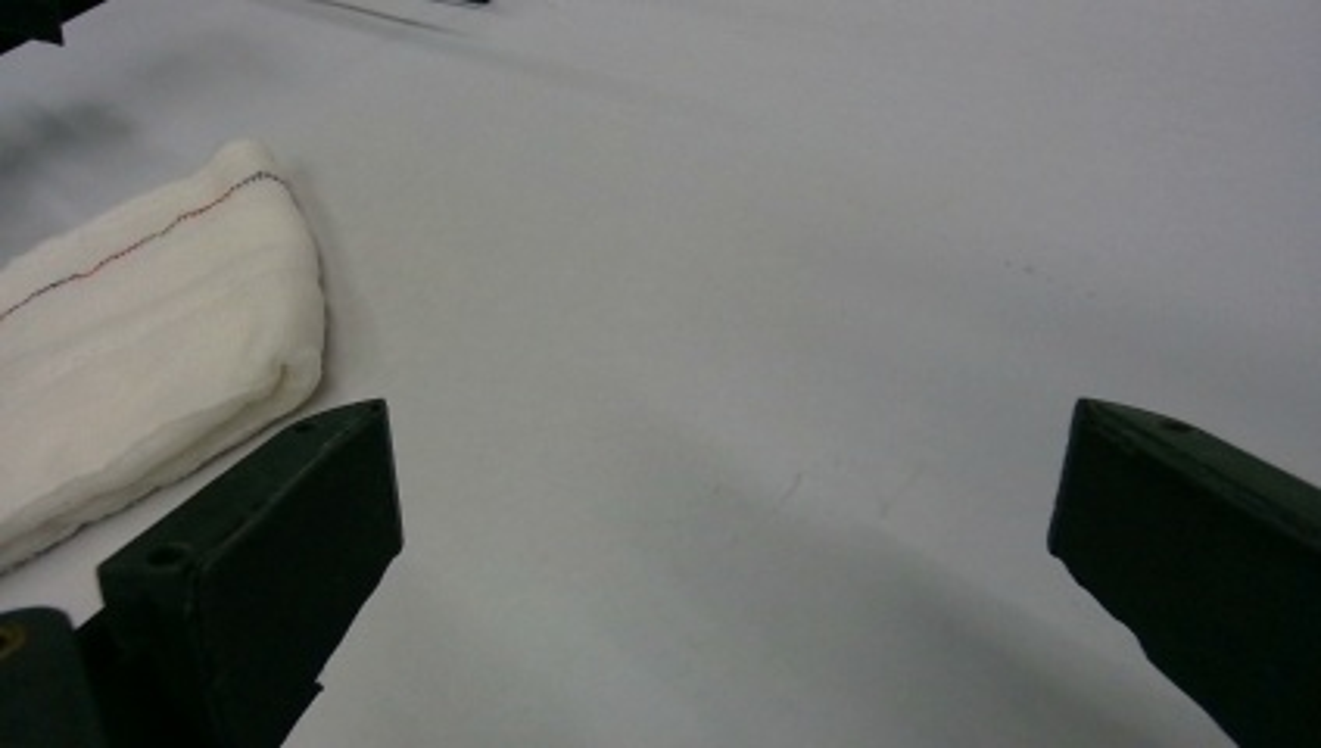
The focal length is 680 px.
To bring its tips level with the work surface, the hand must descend four centimetres.
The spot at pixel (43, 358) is two centimetres above the work surface.
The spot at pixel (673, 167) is zero centimetres above the work surface.
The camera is thirteen centimetres above the work surface.
